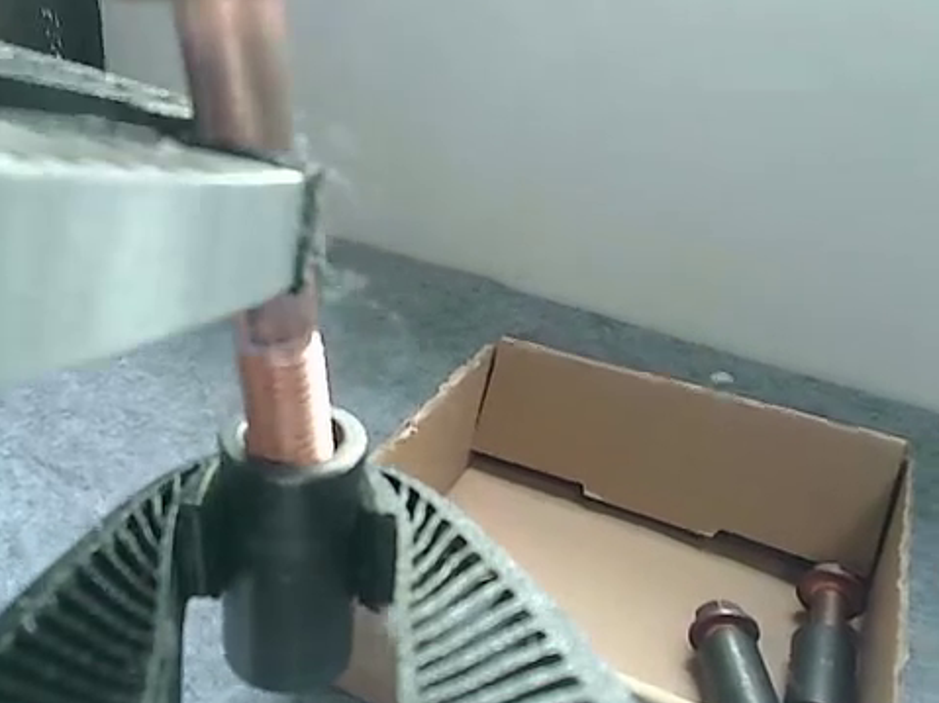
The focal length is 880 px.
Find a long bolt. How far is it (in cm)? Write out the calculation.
Position in the image: (820, 666)
Opposite edges: (791, 658), (856, 663)
Size in pixels = √((856 − 791)² + (663 − 658)²) = 65 px
Physical size ≈ 1.8 cm
Distance from the camera = focal length × physical size / size in pixels = 880 × 1.8 / 65 = 24.4 cm
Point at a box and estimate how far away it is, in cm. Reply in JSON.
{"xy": [653, 496], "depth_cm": 33.7}
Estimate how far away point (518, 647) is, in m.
0.09
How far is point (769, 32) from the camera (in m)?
0.42
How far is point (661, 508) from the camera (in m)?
0.34
